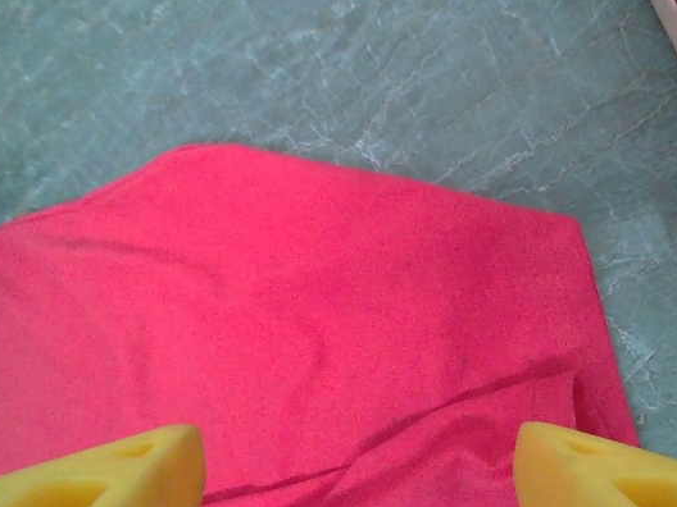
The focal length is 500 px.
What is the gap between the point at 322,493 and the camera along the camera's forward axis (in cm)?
20.8

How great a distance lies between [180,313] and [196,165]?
8.1 centimetres

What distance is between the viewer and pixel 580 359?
0.179 metres

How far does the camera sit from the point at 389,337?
0.212m

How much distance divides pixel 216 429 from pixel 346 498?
0.073 meters

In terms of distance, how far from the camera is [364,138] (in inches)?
9.38

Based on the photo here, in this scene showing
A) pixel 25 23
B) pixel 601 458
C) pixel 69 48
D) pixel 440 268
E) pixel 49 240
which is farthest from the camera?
pixel 25 23

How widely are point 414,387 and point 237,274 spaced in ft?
0.343

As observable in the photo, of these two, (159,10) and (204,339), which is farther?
(159,10)

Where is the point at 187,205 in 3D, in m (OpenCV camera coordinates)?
(-0.082, -0.026, 0.275)

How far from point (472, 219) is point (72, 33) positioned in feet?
1.033

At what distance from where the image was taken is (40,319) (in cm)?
30.6

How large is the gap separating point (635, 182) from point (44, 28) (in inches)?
15.73

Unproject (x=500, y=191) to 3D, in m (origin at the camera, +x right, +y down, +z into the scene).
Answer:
(0.067, -0.026, 0.206)

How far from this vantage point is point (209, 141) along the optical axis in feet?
0.917

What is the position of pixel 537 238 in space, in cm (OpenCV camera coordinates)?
(7.9, -0.6, 19.5)

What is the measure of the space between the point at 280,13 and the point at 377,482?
243 millimetres

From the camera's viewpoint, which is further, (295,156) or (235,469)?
(295,156)

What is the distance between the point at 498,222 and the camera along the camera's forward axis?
0.203 metres

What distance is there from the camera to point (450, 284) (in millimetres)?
206

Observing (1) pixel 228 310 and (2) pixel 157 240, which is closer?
(1) pixel 228 310

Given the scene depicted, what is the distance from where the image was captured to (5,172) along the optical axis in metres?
0.353

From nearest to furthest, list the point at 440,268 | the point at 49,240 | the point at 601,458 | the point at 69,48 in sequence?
the point at 601,458
the point at 440,268
the point at 49,240
the point at 69,48
